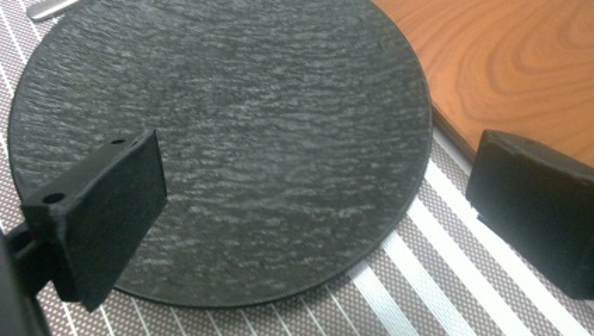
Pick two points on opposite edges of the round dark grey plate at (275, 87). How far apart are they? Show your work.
True span: about 19.3 cm
Edges: (10, 153), (427, 153)
Apparent span = 427 - 10 = 417 px
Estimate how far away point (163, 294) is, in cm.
11.7
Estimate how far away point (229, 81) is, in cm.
17.3
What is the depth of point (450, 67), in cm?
19.6
